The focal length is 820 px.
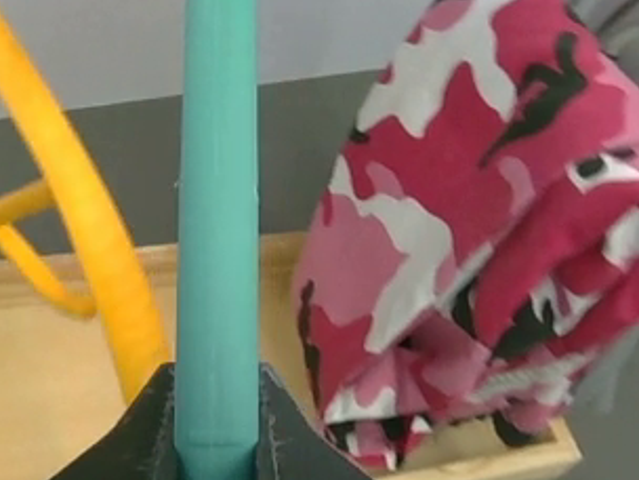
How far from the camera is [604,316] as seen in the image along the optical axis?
0.42 m

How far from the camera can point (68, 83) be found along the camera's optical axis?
2.490ft

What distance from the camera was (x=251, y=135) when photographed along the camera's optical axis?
0.11m

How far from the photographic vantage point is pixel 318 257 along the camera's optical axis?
582 mm

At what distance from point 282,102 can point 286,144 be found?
6.0 centimetres

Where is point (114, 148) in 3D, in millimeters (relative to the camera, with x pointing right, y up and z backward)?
(-196, 87, -772)

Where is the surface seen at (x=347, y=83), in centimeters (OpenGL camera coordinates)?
(2.9, 17.1, -92.2)

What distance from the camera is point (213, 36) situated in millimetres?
115

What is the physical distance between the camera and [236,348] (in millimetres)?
101

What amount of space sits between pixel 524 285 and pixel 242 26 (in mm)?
320

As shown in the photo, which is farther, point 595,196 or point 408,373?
point 408,373

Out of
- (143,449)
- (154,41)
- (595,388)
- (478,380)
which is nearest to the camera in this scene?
(143,449)

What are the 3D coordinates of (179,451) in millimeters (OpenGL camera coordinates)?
(-17, -26, -100)

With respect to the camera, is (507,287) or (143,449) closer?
(143,449)

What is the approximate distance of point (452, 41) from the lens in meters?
0.51

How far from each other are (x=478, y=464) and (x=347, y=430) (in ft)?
0.54

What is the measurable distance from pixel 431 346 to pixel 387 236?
3.22 inches

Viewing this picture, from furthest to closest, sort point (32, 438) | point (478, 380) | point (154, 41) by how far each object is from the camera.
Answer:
1. point (154, 41)
2. point (32, 438)
3. point (478, 380)

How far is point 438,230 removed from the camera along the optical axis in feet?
1.55

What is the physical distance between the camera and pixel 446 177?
489 mm

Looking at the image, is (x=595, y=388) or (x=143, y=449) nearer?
(x=143, y=449)

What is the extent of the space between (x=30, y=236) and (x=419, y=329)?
374mm

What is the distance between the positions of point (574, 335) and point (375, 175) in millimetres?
172
